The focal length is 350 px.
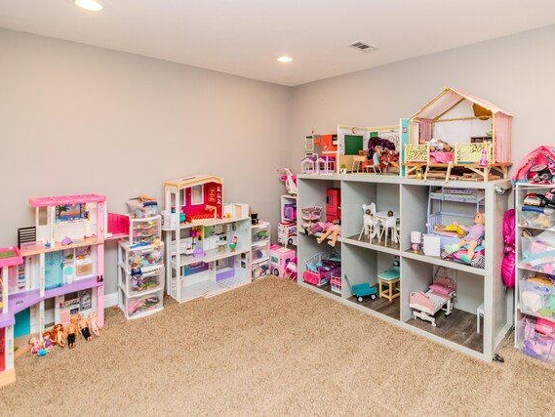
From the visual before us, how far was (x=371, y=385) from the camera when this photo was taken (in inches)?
84.1

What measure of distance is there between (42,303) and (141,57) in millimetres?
2239

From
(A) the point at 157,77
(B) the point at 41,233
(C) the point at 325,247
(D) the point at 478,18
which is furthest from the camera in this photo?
(C) the point at 325,247

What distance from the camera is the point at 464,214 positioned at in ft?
9.73

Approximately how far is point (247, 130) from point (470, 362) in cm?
311

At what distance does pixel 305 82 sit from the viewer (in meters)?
4.24

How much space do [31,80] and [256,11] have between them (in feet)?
6.07

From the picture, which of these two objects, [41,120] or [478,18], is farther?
[41,120]

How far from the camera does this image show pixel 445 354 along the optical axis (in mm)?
2441

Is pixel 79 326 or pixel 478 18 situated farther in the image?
pixel 79 326

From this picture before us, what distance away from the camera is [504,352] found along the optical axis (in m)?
2.44

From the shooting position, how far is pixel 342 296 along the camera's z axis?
334 centimetres

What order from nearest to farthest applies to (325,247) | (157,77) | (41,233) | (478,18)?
(478,18) → (41,233) → (157,77) → (325,247)

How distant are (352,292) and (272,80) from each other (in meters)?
2.57

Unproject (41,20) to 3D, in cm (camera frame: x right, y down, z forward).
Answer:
(-162, -129, 246)

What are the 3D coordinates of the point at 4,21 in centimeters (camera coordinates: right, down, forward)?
(-191, -130, 251)

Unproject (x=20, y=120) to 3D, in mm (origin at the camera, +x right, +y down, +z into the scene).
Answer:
(-1956, -670, 2736)

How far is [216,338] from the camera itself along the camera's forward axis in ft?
8.90

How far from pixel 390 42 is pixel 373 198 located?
1.45 meters

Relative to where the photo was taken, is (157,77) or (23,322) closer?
(23,322)

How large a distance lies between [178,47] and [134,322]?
2345 mm

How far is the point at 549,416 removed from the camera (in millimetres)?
1841

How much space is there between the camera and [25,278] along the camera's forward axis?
2.71 meters
